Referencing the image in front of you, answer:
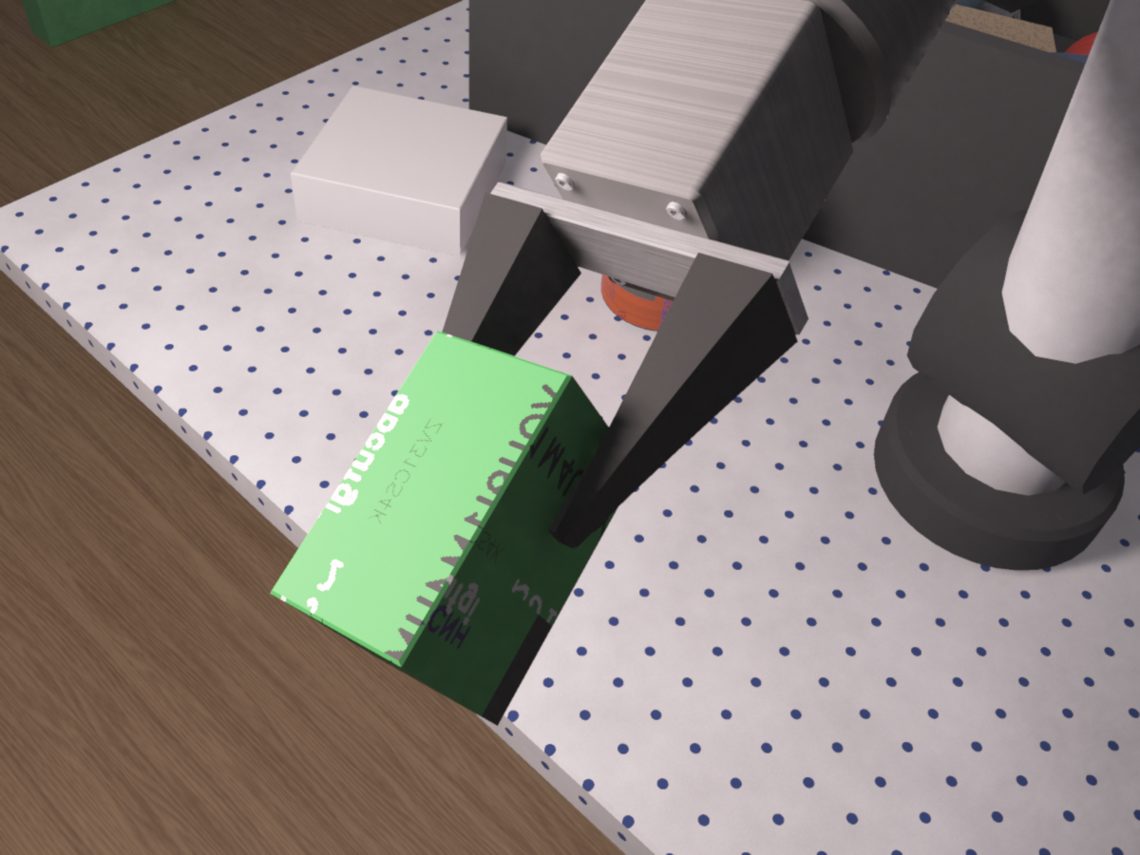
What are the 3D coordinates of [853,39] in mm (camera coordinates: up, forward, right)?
(96, 275, 70)

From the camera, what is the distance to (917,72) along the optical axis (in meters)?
0.65

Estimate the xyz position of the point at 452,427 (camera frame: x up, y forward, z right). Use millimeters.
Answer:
(0, 250, -27)

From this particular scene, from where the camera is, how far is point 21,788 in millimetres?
1165

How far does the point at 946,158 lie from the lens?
67.8cm

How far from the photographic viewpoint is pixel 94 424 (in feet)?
4.89

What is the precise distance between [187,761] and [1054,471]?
3.218 ft

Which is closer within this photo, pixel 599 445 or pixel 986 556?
pixel 599 445

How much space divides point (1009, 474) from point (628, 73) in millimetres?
383

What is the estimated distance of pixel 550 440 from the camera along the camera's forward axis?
24.6 centimetres

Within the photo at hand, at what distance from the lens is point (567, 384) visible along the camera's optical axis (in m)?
0.24

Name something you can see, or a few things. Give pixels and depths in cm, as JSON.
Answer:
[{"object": "box", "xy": [455, 524], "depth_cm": 23.7}]

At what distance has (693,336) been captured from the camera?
0.25 metres

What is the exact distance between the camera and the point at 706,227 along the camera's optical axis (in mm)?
263

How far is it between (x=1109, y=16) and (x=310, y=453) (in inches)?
17.05

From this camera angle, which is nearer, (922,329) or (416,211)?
(922,329)

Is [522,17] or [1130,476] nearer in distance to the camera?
[1130,476]

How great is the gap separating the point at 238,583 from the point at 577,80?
82.8 centimetres
